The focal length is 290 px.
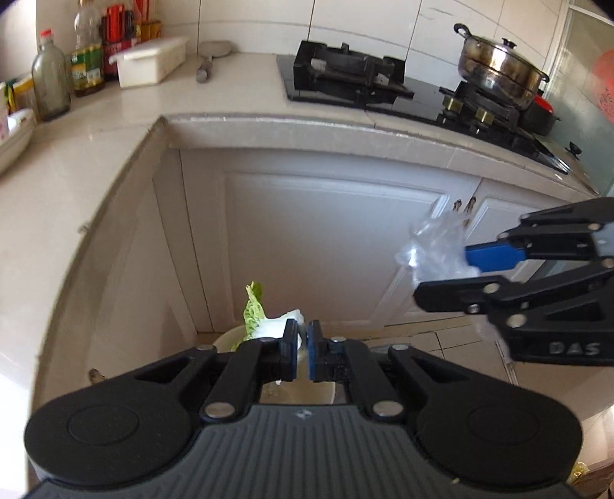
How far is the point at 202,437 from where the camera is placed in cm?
4.9

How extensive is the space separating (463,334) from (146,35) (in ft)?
5.348

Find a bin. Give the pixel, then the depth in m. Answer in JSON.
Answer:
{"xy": [226, 340], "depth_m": 0.508}

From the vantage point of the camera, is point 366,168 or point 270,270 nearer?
point 366,168

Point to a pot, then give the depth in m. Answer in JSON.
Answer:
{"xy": [499, 73], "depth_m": 0.498}

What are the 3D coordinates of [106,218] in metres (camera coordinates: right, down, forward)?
(-0.168, -0.033, 0.200)

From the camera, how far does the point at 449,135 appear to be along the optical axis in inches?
16.58

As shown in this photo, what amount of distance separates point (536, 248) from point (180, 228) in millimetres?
573

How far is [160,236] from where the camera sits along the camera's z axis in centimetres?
51.7

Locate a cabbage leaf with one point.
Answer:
(258, 321)

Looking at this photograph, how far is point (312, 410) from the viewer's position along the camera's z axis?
0.198ft

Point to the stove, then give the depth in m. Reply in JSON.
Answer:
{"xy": [384, 85], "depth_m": 0.508}

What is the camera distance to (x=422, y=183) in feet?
1.659

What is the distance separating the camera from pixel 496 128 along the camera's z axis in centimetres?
53.4

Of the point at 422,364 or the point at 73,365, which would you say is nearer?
the point at 422,364

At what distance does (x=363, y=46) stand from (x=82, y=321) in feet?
3.124

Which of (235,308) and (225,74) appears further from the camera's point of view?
(235,308)

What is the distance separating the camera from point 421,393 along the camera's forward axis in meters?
0.065

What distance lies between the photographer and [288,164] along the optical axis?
1.500 feet

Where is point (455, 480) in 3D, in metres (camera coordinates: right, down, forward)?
(0.028, 0.042, 0.036)

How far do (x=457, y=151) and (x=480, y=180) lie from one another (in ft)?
0.489
